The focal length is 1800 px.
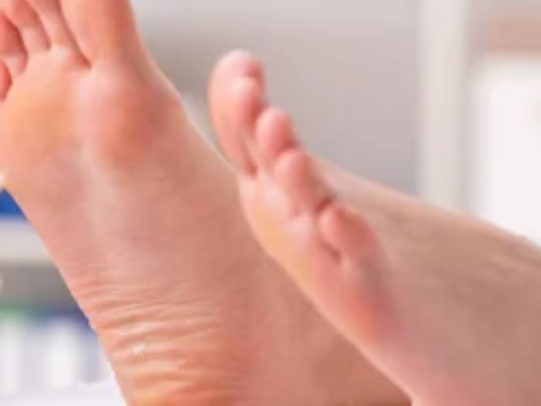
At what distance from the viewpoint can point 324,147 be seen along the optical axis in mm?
3344

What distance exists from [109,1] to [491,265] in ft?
0.68

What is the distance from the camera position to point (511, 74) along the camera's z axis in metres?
2.76

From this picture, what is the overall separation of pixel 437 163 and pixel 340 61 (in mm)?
486

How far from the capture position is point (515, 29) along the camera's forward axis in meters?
2.74

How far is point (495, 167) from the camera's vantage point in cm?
277

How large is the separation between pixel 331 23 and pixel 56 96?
2536mm

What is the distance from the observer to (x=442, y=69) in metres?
2.87

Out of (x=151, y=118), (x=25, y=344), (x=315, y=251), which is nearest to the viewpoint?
(x=315, y=251)

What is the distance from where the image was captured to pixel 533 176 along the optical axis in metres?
2.76

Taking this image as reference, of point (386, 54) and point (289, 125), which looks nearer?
point (289, 125)

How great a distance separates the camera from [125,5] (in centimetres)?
80

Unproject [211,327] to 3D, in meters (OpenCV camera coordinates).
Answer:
(-0.03, 0.06, 0.82)

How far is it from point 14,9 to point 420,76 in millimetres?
2536

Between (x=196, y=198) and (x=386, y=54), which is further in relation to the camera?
(x=386, y=54)

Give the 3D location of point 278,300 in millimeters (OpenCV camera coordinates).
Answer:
(4, 45, 834)

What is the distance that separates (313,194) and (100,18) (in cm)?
18

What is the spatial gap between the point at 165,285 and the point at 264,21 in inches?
99.9

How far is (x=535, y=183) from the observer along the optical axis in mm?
2758

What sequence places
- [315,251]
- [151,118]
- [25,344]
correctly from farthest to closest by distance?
1. [25,344]
2. [151,118]
3. [315,251]

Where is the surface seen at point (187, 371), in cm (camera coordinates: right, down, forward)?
(-4, 8, 81)

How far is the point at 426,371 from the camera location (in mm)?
693

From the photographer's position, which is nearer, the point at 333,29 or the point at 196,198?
the point at 196,198
